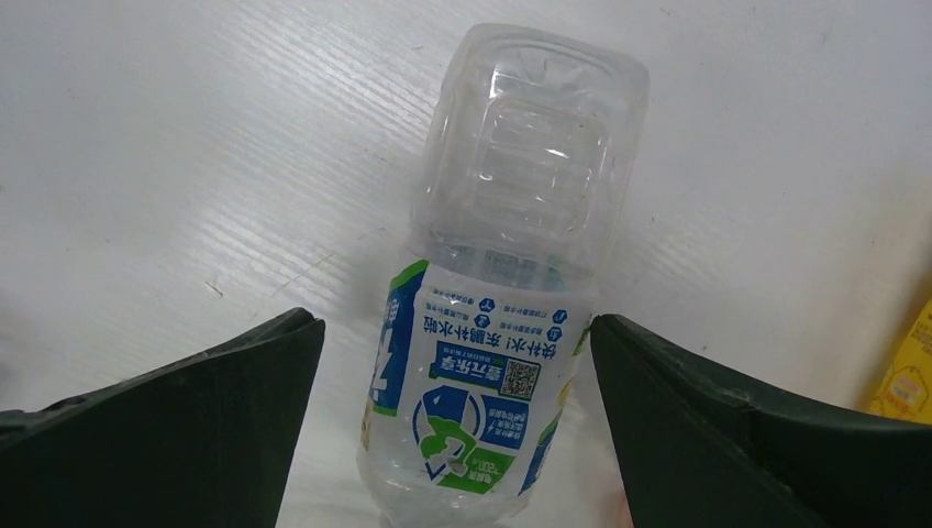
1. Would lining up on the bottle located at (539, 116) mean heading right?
yes
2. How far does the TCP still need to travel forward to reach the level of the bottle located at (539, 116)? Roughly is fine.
0.08 m
